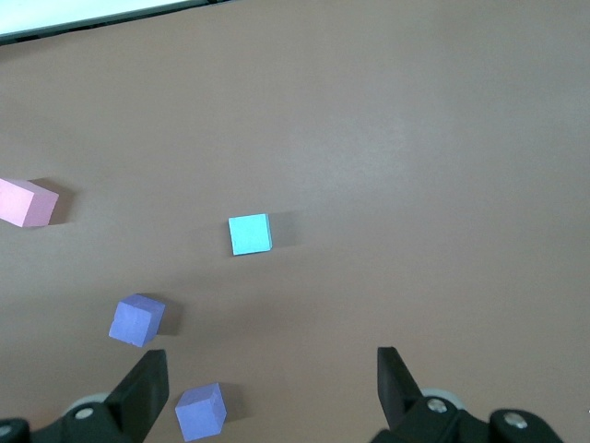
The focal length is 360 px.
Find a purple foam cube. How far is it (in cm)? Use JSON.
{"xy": [201, 413], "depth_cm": 58.3}
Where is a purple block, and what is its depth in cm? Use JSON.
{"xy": [138, 314], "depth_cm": 57.2}
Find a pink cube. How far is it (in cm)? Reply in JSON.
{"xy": [28, 203], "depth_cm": 57.1}
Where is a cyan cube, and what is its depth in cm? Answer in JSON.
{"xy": [249, 230], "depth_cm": 56.7}
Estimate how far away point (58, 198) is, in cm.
62.8
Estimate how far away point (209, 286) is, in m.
0.633
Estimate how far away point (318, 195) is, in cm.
62.4
